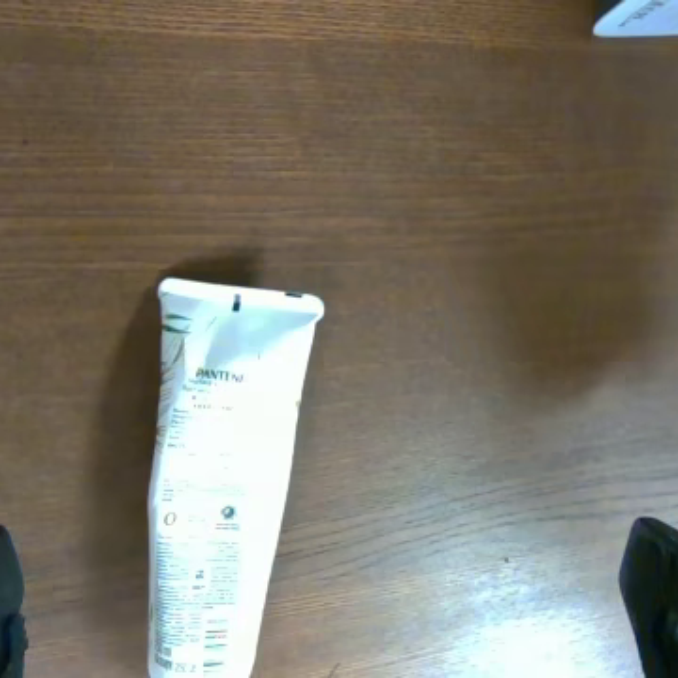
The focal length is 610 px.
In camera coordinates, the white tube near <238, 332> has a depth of 27 centimetres.
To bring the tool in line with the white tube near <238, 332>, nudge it left.
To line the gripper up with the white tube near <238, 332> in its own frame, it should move 4 centimetres to the left and 4 centimetres down.
